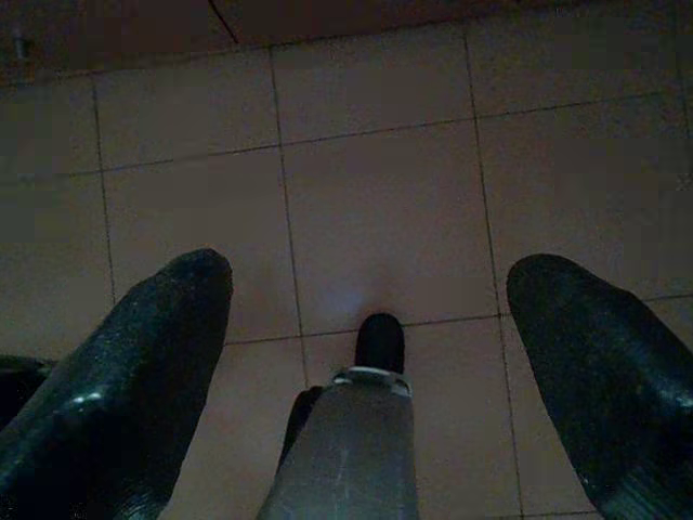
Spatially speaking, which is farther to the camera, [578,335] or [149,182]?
[149,182]

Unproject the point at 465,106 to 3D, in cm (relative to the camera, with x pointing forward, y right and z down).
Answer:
(62.9, 17.0, -21.3)

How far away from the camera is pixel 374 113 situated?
0.643 meters

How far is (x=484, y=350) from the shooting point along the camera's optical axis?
24.67 inches

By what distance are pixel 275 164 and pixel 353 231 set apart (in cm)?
15.5

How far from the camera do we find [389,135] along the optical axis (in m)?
0.641

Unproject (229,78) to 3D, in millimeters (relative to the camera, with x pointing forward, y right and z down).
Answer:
(664, -179, -268)

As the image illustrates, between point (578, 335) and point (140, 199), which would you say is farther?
point (140, 199)

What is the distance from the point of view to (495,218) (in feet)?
2.058

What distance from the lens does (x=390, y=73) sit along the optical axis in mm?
639

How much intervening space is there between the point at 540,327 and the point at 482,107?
1.990 ft

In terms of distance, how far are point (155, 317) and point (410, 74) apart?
643 millimetres

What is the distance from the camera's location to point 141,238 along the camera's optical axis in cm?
67.4

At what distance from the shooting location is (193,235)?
66.8 centimetres

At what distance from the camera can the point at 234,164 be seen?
0.663 meters

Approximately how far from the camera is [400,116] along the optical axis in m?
0.639

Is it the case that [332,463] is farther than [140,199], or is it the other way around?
[140,199]

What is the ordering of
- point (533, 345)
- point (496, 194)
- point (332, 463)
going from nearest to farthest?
point (533, 345) → point (332, 463) → point (496, 194)

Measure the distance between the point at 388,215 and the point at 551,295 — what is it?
1.851ft

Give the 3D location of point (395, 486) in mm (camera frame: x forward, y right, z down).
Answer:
(171, 19, 91)

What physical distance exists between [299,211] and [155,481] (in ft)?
1.965

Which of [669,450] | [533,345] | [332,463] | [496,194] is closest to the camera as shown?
[669,450]

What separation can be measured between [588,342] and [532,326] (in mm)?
20
